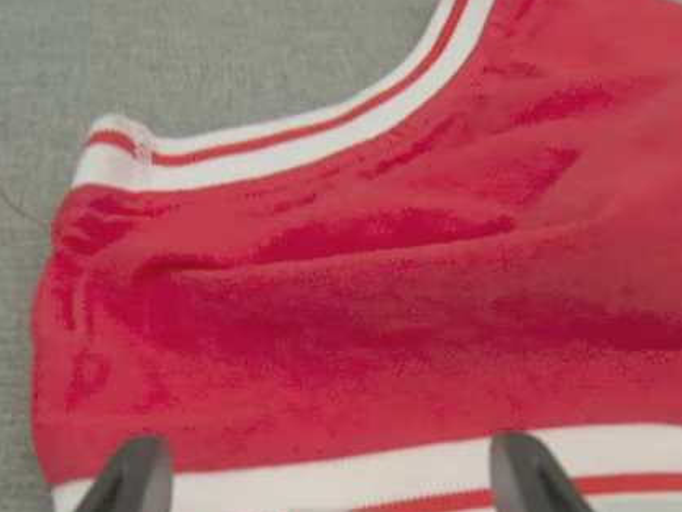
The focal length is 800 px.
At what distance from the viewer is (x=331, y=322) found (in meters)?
0.14

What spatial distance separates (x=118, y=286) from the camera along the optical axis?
150 mm

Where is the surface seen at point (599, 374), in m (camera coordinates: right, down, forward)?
(0.049, 0.022, 0.150)

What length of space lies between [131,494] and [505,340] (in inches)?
3.23

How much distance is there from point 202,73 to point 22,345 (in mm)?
96

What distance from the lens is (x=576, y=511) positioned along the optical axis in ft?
0.28

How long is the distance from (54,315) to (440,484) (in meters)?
0.08

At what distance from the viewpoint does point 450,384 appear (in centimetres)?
14.8

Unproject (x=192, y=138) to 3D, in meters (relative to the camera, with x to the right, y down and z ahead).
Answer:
(-0.034, -0.026, 0.193)

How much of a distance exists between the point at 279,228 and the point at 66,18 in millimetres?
114

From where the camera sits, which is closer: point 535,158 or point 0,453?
point 0,453

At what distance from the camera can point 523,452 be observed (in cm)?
9.5

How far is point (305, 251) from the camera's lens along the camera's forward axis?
159mm

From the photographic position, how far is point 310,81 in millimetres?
226

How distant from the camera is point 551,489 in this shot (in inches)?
3.51

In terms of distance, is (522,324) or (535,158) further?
(535,158)

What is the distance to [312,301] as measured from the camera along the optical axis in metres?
0.14

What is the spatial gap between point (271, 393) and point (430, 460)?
0.03 meters

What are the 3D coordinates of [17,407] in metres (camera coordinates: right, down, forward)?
(-0.060, 0.028, 0.146)

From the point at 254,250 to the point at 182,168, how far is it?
0.04 metres
